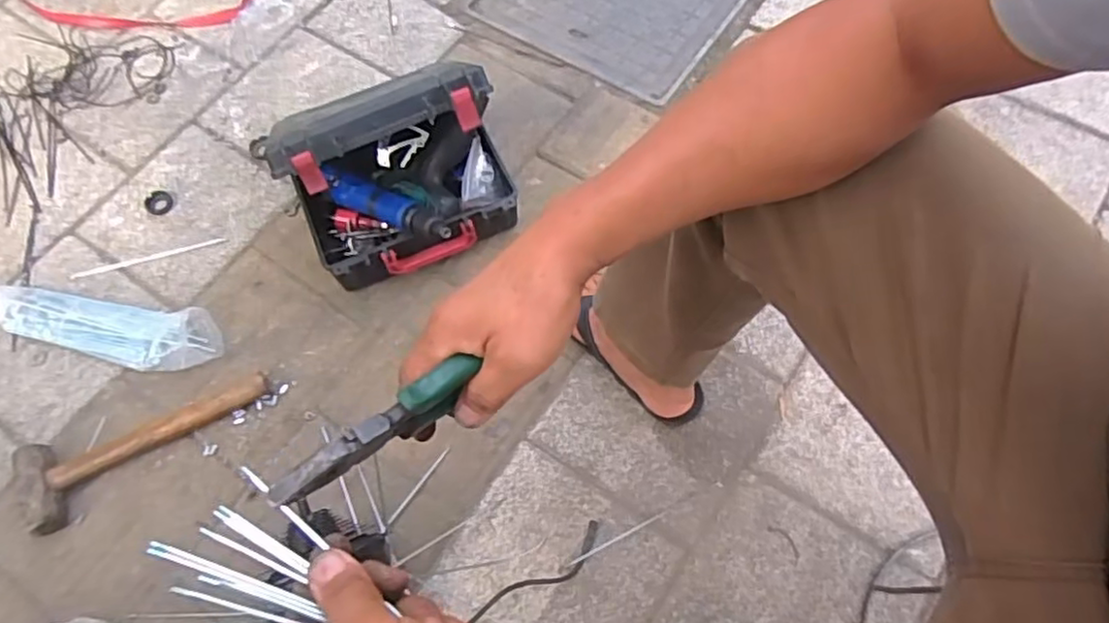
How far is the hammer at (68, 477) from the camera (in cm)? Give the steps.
Edge pixels: (14, 474), (272, 392)
Physical size across the line of sight ≈ 34.5 cm
Size in the image = sqrt((272 - 14)^2 + (474 - 392)^2) = 271 px
Focal length ≈ 660 px
Depth = focal length * physical size / size in the image = 660 * 34.5 / 271 = 84.0 cm
